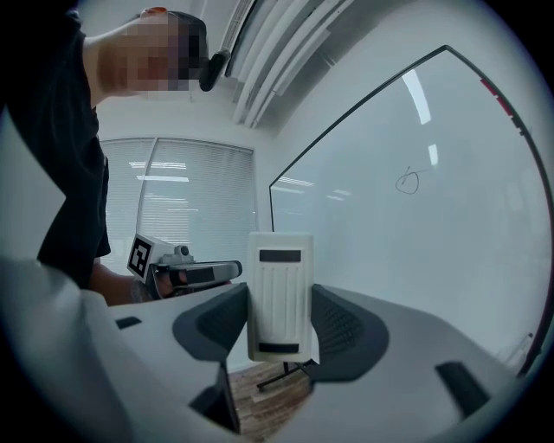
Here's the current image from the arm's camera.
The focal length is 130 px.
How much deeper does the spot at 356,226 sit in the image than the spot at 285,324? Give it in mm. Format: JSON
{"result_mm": 329}
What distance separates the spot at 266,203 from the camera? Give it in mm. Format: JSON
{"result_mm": 1420}
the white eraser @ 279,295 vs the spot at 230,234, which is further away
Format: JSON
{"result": "spot at 230,234"}
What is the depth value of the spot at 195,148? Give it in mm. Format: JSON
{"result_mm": 1152}
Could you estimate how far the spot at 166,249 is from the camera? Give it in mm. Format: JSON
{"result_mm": 182}
